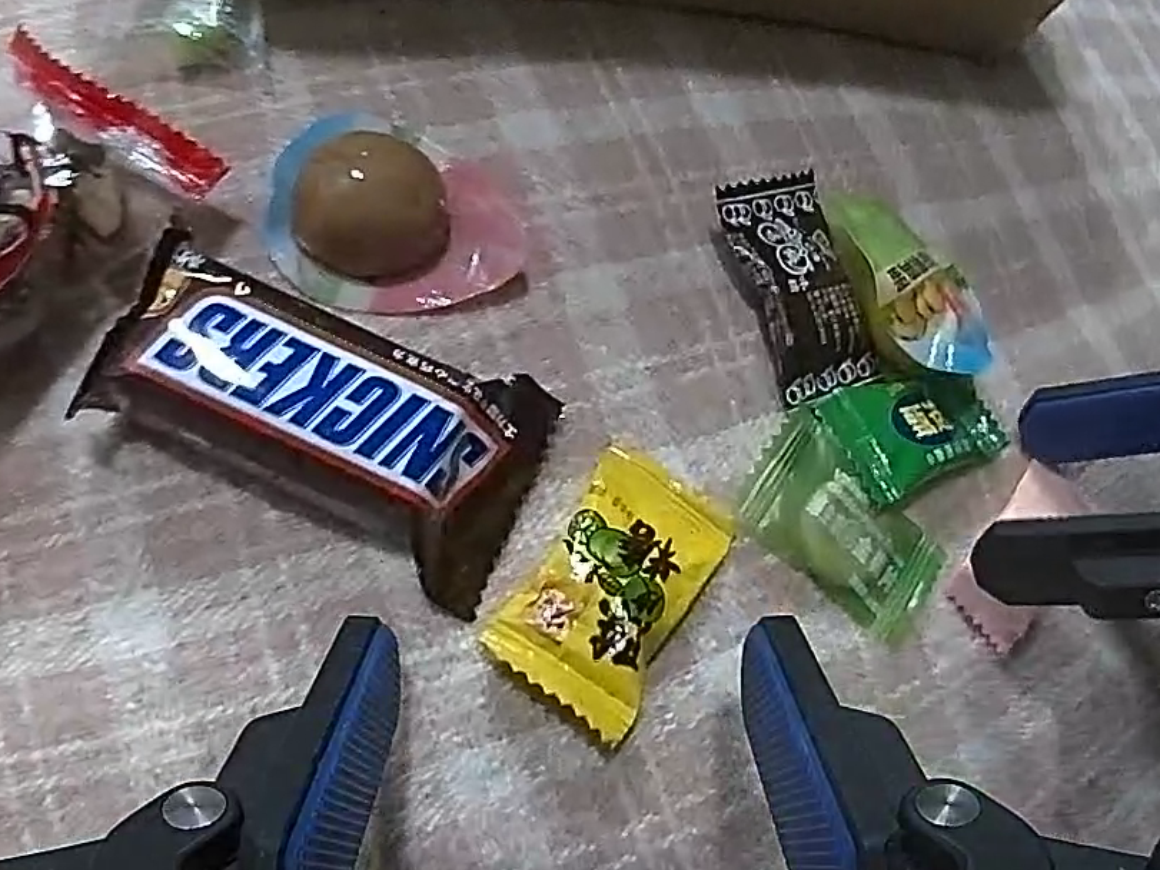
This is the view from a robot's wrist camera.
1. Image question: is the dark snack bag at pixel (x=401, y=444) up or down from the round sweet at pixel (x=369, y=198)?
Down.
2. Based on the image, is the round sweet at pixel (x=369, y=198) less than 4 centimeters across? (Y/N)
Y.
